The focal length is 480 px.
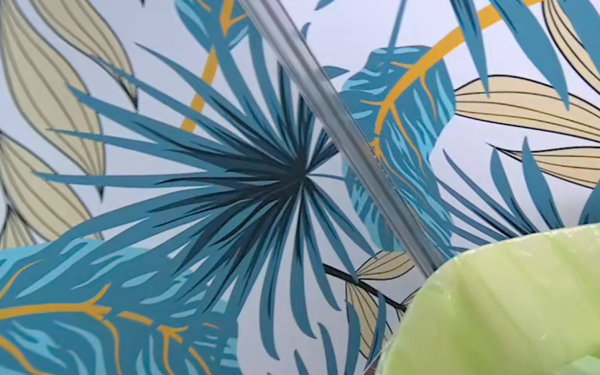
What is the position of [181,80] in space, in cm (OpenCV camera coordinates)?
(-13.3, -11.9, 63.3)

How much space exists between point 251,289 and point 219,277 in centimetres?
4.8

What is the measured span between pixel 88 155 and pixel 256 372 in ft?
1.11

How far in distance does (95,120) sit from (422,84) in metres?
0.36

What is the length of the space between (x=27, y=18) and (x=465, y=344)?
0.53 meters

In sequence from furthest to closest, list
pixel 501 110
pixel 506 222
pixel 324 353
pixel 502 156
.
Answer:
pixel 324 353, pixel 506 222, pixel 502 156, pixel 501 110

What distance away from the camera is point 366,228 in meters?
0.76

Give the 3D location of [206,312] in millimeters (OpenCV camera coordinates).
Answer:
(-112, 153, 667)

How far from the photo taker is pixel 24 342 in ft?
1.94

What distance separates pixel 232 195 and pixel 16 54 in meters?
0.26

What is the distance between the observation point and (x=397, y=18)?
1.587 ft

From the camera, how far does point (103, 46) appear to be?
23.52 inches

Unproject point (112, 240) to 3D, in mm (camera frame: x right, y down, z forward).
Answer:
(-205, 59, 615)

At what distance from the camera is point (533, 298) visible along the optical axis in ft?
1.08

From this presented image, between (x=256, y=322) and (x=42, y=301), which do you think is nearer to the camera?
(x=42, y=301)

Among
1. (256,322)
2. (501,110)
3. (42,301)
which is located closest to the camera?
(501,110)

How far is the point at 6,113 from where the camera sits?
56.7cm

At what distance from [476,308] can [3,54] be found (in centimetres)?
51.5

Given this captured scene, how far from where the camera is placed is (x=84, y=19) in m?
0.59

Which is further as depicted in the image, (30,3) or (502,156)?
(30,3)

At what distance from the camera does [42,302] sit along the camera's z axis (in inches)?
23.33

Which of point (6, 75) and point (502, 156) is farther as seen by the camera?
point (6, 75)

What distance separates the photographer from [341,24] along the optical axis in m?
0.57
